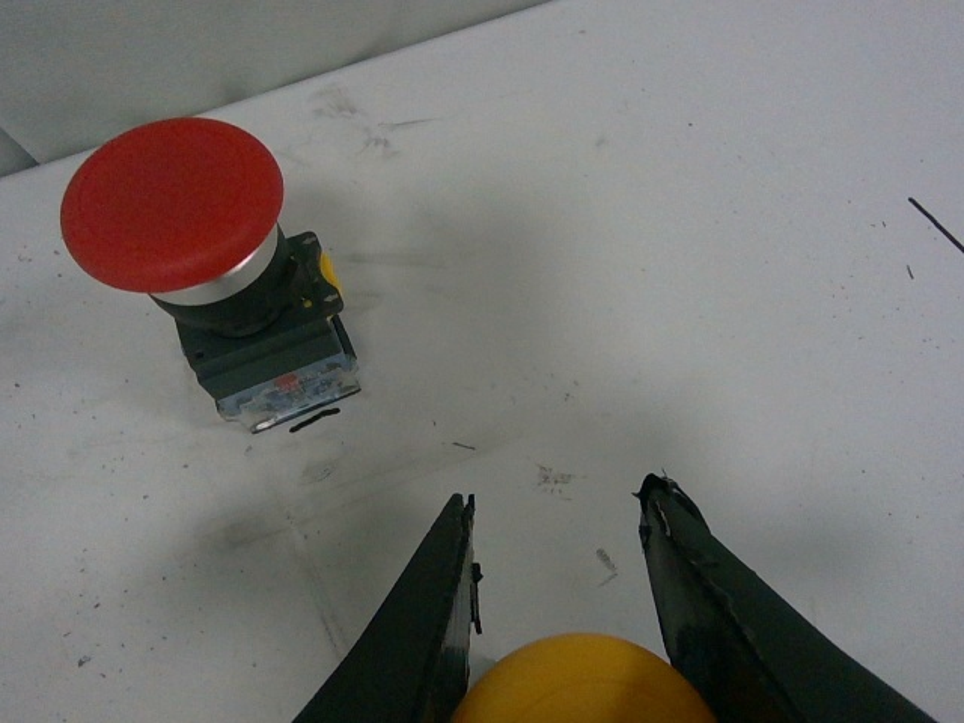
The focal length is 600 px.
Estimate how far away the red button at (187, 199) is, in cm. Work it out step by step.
Physical size ≈ 3.7 cm
Opposite edges: (63, 235), (280, 173)
Size in pixels = √((280 − 63)² + (235 − 173)²) = 226 px
Distance = focal length × physical size / size in pixels = 600 × 3.7 / 226 = 9.8 cm
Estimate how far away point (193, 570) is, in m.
0.15
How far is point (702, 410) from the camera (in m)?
0.17
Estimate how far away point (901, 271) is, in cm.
18.7
